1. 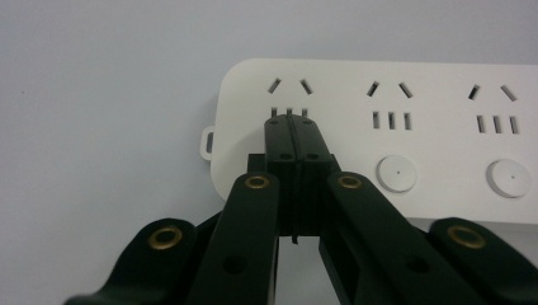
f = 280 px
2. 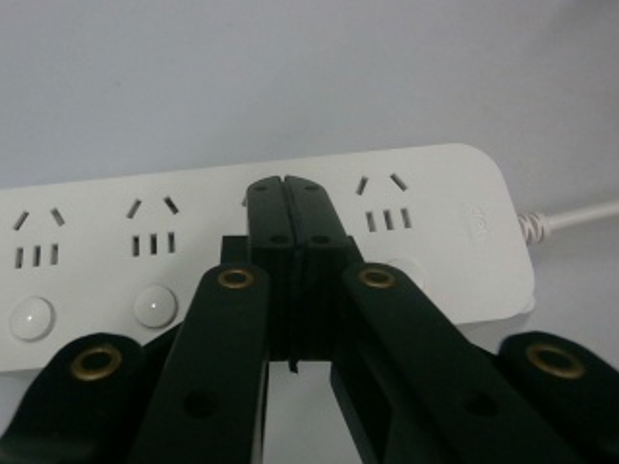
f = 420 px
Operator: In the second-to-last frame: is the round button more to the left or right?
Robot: Right
